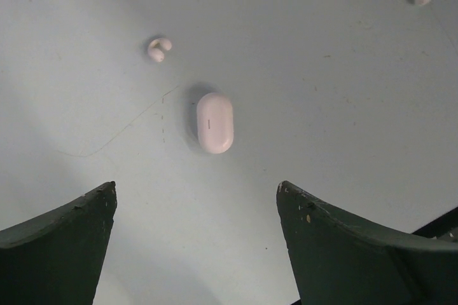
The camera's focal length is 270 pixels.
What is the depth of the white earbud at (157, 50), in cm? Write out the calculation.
Physical size ≈ 2.7 cm
Edges: (152, 58), (165, 38)
Apparent size = sqrt((165 - 152)^2 + (58 - 38)^2) = 24 px
Depth = focal length * physical size / apparent size = 270 * 2.7 / 24 = 30.4 cm
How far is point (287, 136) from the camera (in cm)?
32.1
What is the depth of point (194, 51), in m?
0.308
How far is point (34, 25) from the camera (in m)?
0.305
